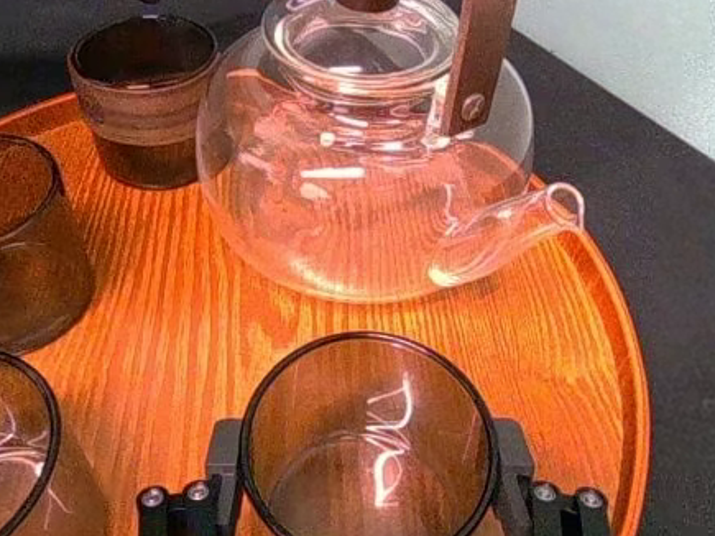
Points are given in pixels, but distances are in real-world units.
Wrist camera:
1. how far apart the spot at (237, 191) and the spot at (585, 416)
Approximately 0.155 m.
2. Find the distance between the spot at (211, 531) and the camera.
Approximately 0.150 m.
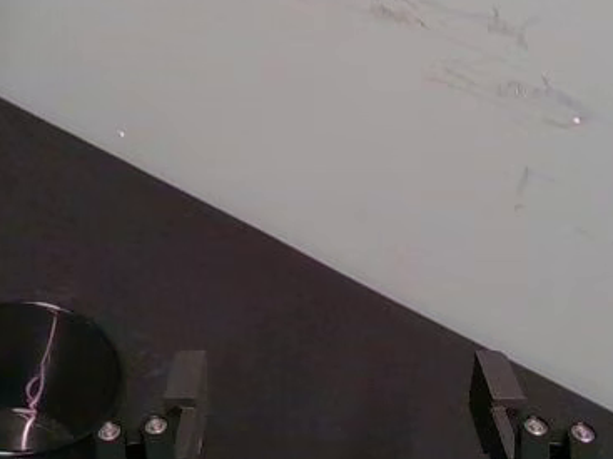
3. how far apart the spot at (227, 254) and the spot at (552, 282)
Approximately 0.198 m.
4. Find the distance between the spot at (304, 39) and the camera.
Approximately 0.388 m.
